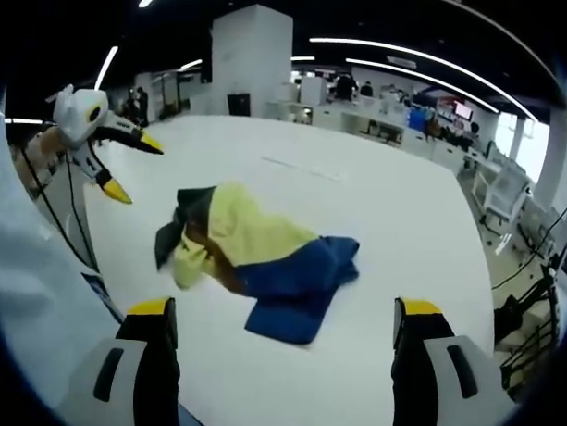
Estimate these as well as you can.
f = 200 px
<question>Quick one: depth of the table at <380, 222> (mm)?</question>
<answer>385mm</answer>
<question>Work out how far pixel <317, 90> is from the camera's viewpoint. Give it in mm.</question>
<answer>2159mm</answer>
<question>Tell me: pixel <383, 233> or the garment at <255, 246>, which is nearer the camera?</question>
<answer>the garment at <255, 246></answer>
<question>Pixel <368, 68> is how far from the camera (mm)?</question>
<answer>5486mm</answer>
